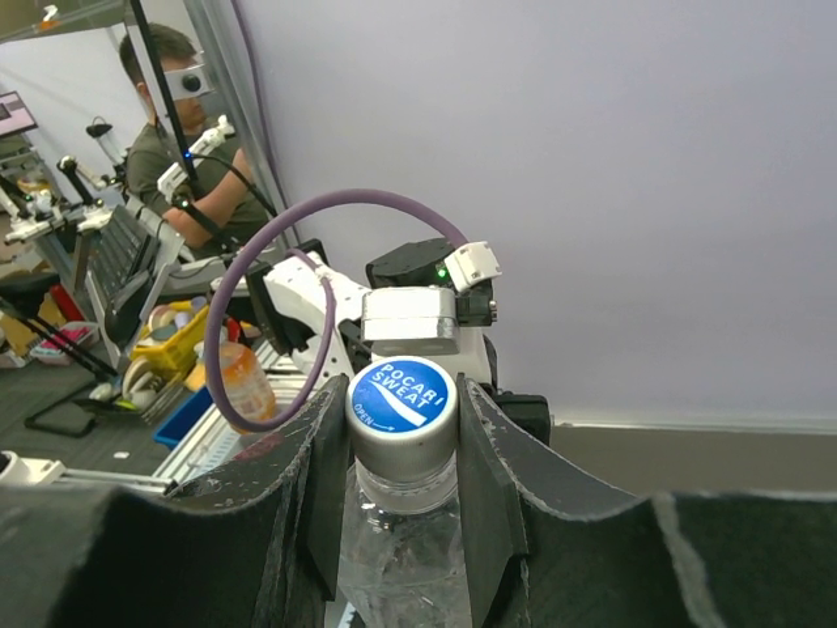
Hey, quick question: would the cap @ [402, 398] be narrow enough for the gripper if the fingers open to 12 mm?
[1] No
[2] Yes

[1]

With the bottle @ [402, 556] as the fixed target, is the cap @ [402, 398] moved down or up in the image?
[1] up
[2] down

[2]

